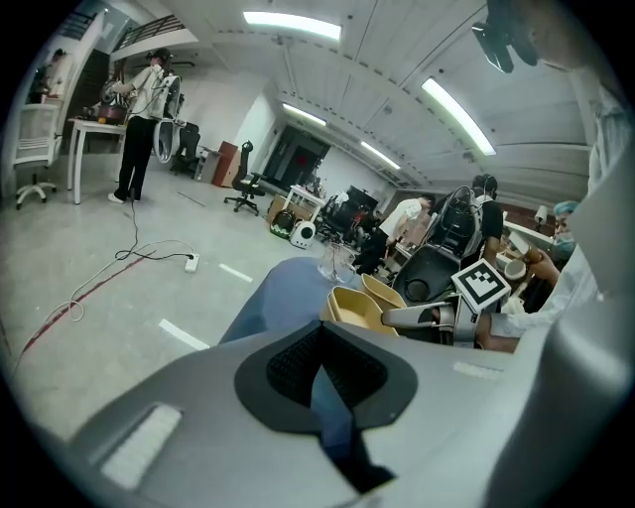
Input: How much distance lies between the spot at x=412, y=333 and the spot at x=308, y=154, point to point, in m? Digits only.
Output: 5.557
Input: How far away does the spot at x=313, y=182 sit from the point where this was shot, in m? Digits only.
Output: 3.113
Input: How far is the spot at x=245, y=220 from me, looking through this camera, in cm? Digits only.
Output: 205.7
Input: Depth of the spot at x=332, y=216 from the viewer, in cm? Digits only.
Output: 341.6
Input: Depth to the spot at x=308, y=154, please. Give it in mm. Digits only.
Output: 4565
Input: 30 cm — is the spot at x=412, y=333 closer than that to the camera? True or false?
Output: true
